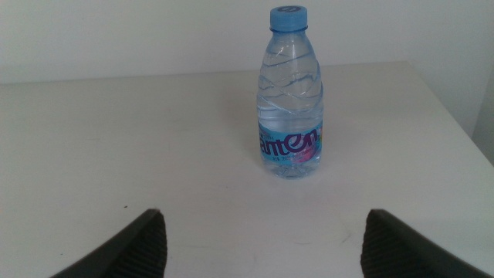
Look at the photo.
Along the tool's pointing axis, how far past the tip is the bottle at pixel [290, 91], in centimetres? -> 20.5 cm
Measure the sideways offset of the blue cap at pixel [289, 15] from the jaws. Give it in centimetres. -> 2.7 cm right
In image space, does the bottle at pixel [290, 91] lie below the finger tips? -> no
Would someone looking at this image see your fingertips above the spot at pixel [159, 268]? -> yes
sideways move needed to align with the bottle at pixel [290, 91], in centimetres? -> 3.2 cm right
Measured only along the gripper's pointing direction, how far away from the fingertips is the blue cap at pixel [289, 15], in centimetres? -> 19.7 cm
